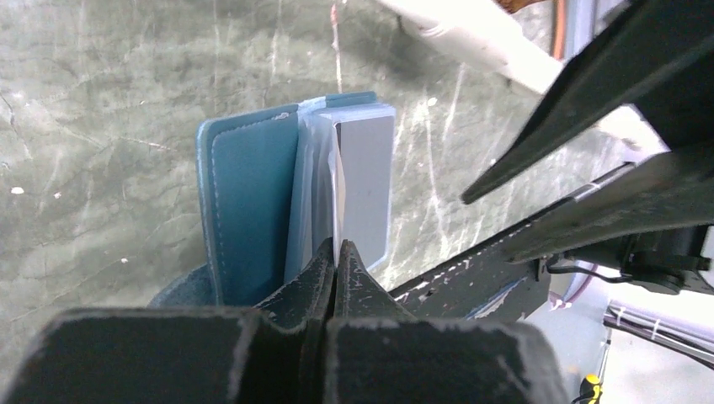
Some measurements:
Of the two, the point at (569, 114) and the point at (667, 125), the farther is the point at (667, 125).
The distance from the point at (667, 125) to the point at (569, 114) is 6.3 cm.
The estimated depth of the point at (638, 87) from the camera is 9.9 cm.
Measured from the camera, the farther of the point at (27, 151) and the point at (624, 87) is the point at (27, 151).
